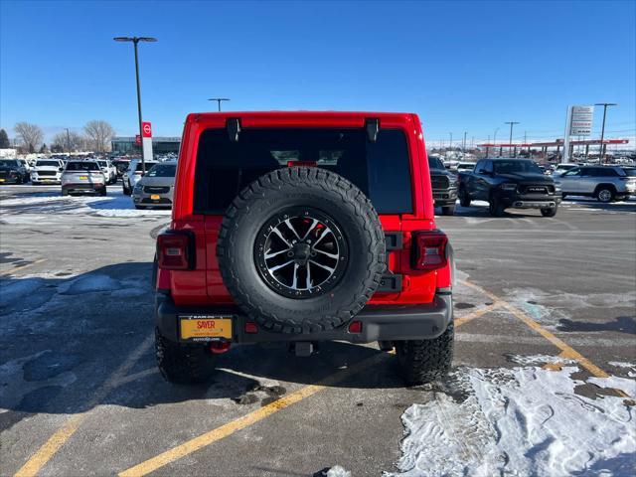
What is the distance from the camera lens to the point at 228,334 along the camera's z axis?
2.91m

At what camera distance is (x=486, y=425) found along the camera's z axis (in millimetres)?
3057

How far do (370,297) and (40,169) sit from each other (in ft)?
103

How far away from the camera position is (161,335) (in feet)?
10.8

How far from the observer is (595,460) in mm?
2619

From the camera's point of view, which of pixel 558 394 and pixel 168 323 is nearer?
pixel 168 323

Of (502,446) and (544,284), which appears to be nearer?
(502,446)

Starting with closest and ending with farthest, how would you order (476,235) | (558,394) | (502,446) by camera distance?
(502,446) < (558,394) < (476,235)

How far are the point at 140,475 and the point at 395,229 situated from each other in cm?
206

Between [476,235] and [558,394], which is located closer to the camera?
[558,394]

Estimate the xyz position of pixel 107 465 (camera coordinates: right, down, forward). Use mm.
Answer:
(-1204, 1301, 2701)

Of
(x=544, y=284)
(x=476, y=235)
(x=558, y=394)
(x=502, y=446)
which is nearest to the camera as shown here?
(x=502, y=446)

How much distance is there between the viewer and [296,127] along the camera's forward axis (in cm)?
313

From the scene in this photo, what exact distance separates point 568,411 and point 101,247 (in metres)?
8.89

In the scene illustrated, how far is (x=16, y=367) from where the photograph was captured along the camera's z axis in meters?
3.99

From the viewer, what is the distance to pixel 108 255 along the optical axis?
8.73 metres

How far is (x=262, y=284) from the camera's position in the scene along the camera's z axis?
273 cm

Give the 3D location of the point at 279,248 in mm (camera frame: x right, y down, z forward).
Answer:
(-226, 62, 2779)

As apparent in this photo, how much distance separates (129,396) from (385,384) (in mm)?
1942

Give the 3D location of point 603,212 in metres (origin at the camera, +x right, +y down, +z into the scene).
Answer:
(10.98, -1.01, 18.12)

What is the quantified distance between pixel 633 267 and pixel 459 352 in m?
5.66

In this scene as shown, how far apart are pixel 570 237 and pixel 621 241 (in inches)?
41.6

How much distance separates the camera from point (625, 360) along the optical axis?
4148 millimetres
